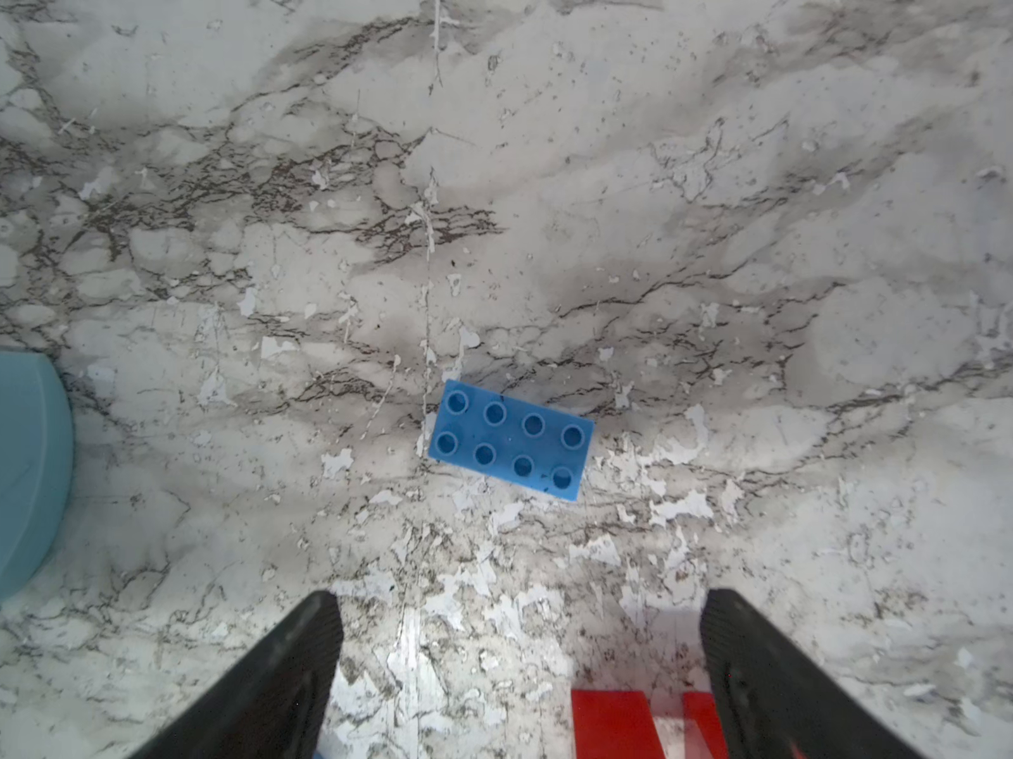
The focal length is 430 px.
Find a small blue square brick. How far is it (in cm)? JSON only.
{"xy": [517, 441], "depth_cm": 17.5}
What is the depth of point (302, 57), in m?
0.208
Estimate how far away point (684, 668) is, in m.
0.183
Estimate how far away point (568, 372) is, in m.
0.192
